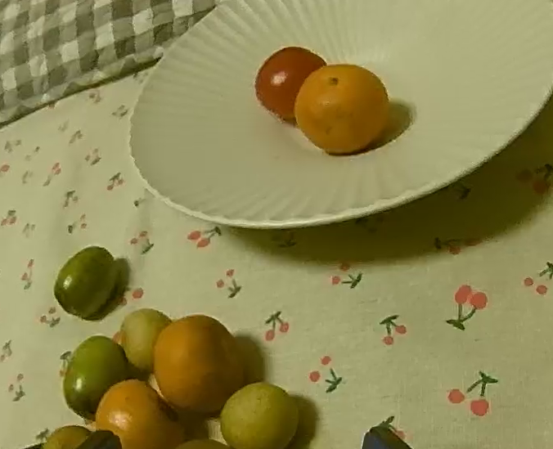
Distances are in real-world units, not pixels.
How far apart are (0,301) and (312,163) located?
19.2 cm

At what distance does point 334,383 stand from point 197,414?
0.055 m

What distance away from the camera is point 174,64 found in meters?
0.336

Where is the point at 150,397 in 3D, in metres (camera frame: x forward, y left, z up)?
(0.212, 0.046, -0.062)

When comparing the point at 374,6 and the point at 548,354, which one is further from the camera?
the point at 374,6

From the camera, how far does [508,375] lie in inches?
7.54

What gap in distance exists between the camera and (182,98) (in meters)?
0.320

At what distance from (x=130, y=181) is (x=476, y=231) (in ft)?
0.650

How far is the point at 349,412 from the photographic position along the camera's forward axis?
206mm

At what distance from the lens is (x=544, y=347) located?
0.193 m

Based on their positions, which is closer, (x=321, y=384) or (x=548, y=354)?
(x=548, y=354)

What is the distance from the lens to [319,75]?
10.64 inches

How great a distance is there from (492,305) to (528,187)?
58mm

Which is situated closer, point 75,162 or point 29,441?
point 29,441

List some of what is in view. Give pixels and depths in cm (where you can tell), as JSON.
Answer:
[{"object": "small yellow-green fruit", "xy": [63, 442]}, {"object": "red fruit", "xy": [284, 79], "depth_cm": 29.3}, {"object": "orange", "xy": [339, 107], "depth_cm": 26.1}, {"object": "plate", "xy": [447, 0], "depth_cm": 30.0}]

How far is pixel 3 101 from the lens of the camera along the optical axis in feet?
1.455

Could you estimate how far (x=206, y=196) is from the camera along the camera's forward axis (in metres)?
0.255

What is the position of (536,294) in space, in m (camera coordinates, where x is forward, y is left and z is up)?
(0.206, -0.094, -0.023)
